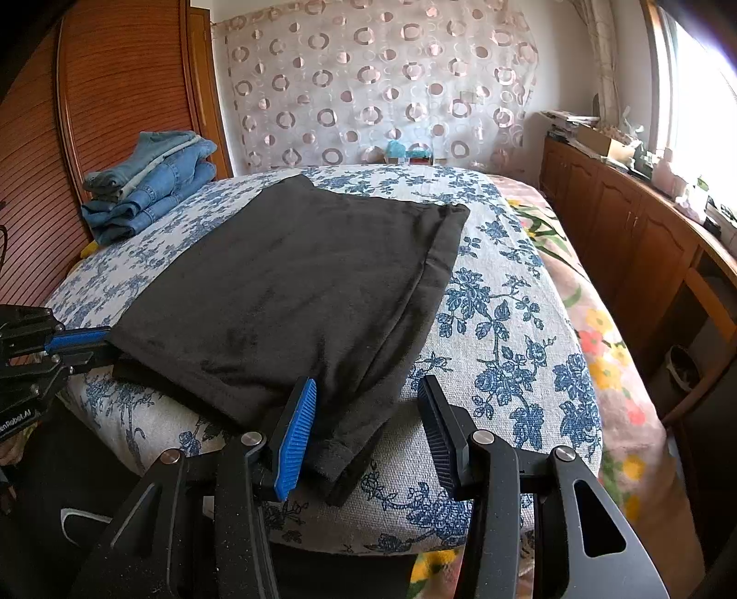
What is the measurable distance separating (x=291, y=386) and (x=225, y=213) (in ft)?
0.927

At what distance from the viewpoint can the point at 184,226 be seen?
0.302 meters

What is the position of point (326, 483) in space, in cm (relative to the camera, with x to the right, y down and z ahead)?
(-1.5, 6.4, 9.7)

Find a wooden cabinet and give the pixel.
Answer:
[636, 231]

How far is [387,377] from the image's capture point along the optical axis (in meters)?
0.127

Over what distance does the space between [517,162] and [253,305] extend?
203.6 centimetres

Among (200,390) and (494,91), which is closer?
(200,390)

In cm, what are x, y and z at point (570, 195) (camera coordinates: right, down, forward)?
(117.4, -70.7, 123.1)

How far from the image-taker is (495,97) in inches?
50.24

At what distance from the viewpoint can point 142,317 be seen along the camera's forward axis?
152 millimetres

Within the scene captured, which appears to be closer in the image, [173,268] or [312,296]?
[312,296]

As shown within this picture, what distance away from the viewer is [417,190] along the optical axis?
1.087 feet

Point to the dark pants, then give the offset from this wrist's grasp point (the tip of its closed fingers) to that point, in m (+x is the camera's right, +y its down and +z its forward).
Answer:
(295, 286), offset (-0.046, -0.057, 0.050)

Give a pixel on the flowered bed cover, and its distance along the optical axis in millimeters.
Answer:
[502, 322], 162 millimeters

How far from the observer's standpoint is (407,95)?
1.422 m

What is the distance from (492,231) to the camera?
0.247 metres

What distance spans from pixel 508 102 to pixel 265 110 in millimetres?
1657

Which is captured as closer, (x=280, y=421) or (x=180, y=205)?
(x=280, y=421)

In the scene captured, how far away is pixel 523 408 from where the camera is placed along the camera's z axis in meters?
0.121

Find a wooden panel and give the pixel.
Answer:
[115, 91]

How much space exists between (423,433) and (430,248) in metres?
0.141
